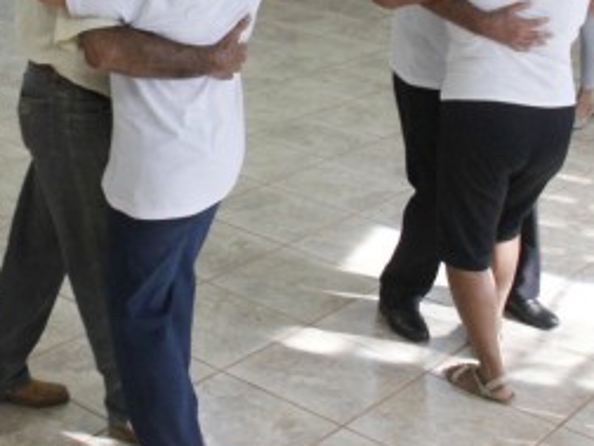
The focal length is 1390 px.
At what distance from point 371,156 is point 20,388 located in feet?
8.47

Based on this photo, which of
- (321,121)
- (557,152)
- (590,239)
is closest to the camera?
(557,152)

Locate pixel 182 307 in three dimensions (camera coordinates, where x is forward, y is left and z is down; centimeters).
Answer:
(315, 26, 19)

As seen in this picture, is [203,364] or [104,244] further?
[203,364]

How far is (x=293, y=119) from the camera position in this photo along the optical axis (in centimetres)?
637

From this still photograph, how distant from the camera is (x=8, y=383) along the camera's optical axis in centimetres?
363

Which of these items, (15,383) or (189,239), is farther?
(15,383)

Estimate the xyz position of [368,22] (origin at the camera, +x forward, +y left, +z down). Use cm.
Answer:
(837, -43, -121)

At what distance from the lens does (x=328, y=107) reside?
6595mm

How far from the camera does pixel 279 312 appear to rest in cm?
437

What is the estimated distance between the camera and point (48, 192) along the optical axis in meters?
3.17

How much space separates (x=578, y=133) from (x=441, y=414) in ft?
9.48

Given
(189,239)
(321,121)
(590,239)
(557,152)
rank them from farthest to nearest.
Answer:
(321,121), (590,239), (557,152), (189,239)

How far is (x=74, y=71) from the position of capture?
300cm

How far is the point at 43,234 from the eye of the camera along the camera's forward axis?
11.2ft

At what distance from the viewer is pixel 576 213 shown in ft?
17.8

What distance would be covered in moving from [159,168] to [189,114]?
0.13 meters

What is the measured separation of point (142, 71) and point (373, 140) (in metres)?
3.39

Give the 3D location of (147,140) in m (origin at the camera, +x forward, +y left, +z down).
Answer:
(2.87, 0.31, -0.17)

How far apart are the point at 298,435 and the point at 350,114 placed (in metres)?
3.03

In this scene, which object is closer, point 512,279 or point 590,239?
point 512,279

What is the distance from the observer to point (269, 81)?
274 inches

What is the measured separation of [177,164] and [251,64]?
14.5 ft
